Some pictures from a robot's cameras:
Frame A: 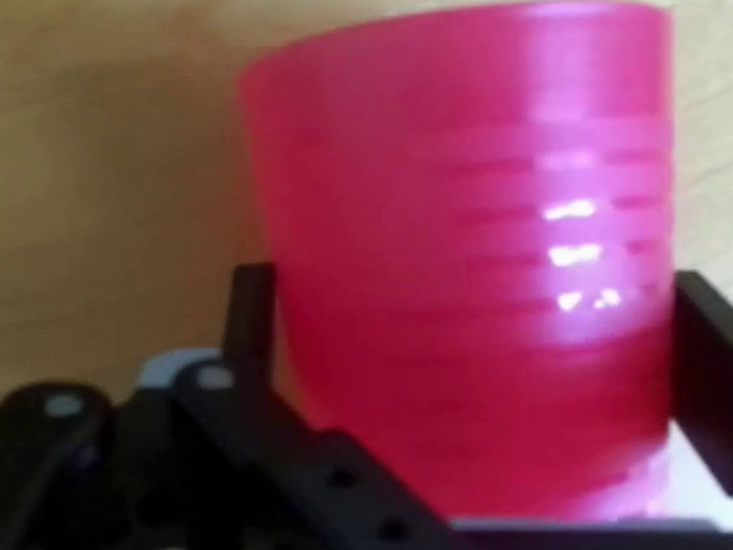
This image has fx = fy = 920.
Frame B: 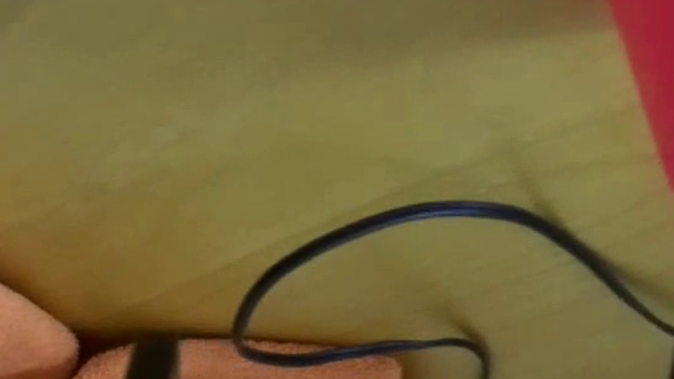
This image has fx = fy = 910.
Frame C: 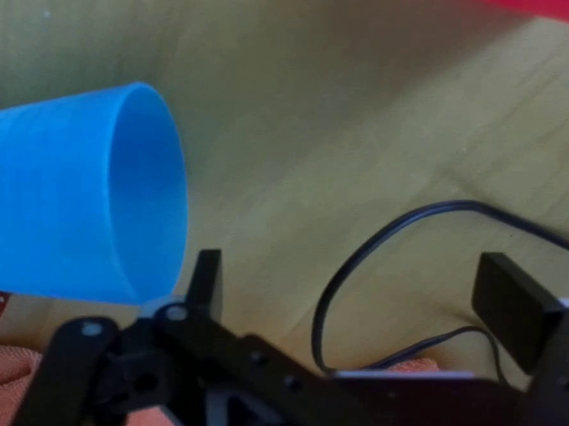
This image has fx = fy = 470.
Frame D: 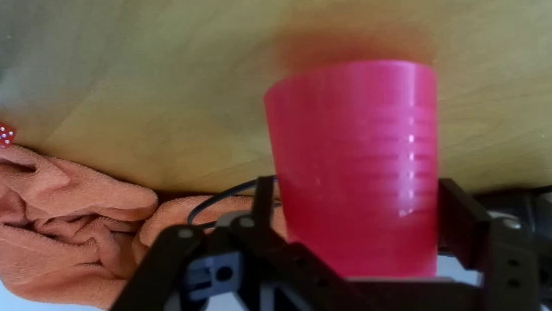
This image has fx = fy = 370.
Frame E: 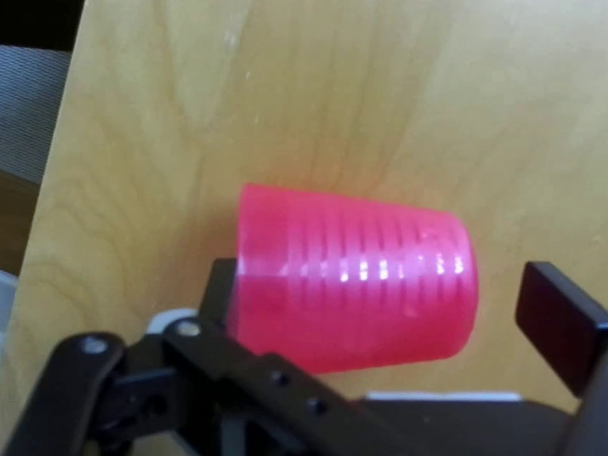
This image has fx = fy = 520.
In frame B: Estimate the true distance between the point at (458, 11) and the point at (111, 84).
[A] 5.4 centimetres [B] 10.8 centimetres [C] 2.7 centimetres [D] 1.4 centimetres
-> B
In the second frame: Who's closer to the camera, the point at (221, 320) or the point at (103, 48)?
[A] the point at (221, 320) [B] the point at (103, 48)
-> B
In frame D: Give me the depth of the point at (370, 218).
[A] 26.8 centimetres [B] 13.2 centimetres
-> B
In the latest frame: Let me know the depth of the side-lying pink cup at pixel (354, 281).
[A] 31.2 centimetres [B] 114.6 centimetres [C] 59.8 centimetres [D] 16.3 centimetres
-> D
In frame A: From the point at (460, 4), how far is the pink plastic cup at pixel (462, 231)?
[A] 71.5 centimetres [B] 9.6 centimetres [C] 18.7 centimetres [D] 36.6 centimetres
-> B
